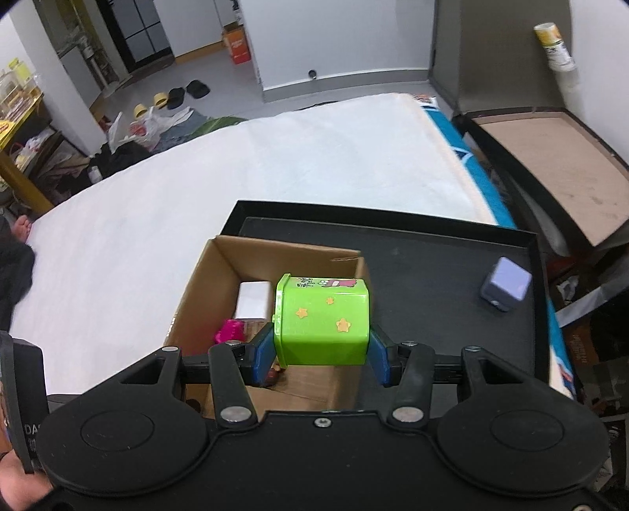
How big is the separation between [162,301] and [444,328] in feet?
1.114

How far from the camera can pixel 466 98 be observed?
1.661 feet

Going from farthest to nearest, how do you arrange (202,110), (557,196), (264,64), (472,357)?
(202,110) > (264,64) > (557,196) > (472,357)

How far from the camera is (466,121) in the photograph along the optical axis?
44.2 centimetres

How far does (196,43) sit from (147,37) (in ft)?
2.562

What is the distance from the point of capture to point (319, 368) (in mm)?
268

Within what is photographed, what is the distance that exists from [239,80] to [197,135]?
1.782 ft

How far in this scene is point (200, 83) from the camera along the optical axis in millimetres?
1402

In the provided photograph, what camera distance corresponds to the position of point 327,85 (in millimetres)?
1256

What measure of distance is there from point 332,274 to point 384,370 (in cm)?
16.3

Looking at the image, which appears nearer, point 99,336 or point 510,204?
point 99,336

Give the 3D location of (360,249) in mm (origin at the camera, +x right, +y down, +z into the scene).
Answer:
(44, -13, 340)

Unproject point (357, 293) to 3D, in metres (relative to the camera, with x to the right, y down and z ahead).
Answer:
(0.015, 0.014, 0.125)

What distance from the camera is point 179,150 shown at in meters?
0.484

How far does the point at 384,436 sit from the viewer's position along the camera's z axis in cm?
5.1

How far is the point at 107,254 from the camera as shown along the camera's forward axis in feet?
1.284

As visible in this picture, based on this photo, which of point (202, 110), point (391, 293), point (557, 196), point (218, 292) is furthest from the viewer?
point (202, 110)

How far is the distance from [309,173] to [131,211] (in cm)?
31.8

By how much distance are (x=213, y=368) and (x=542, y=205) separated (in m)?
0.467

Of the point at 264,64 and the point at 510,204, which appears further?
the point at 264,64

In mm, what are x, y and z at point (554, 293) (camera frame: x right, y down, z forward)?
(528, 75, 509)

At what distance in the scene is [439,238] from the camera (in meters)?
0.331

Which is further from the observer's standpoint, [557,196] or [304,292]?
[557,196]
